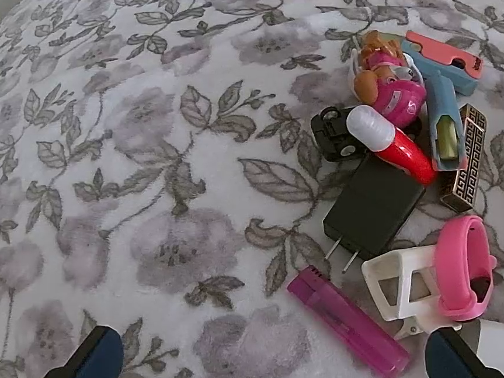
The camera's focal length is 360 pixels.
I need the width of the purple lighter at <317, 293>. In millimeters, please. 19
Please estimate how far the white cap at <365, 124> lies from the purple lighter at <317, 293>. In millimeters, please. 95
